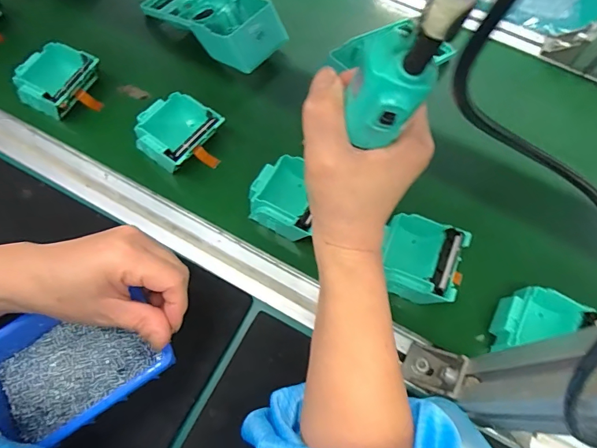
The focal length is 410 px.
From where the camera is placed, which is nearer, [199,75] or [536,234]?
[536,234]

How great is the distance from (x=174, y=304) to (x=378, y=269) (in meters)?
0.15

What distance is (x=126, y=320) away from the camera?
29.9cm

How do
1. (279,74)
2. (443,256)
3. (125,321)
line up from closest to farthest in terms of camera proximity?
(125,321) < (443,256) < (279,74)

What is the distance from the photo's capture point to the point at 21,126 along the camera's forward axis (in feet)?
1.50

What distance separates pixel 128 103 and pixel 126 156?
0.07m

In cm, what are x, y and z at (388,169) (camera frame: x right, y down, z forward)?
(5.4, -3.3, 25.2)

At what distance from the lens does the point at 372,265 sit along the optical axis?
27.1cm

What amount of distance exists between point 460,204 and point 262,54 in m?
0.29

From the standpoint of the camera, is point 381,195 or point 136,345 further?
point 136,345

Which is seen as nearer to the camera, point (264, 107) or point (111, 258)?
point (111, 258)

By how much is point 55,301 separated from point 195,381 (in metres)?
0.14

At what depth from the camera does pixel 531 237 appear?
1.492ft

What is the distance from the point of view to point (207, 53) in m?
0.50

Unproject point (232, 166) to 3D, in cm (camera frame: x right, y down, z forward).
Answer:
(-7.4, -6.4, 46.2)

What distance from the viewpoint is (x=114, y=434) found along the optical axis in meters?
0.34

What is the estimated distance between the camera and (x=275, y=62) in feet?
1.65

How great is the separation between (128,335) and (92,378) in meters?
0.04

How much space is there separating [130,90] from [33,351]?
0.30m

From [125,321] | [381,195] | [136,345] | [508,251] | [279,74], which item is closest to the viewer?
[381,195]

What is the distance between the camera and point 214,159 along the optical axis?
1.488 ft

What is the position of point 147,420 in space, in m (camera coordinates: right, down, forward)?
(-0.127, 0.165, 0.344)

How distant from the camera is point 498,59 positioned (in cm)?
55.6
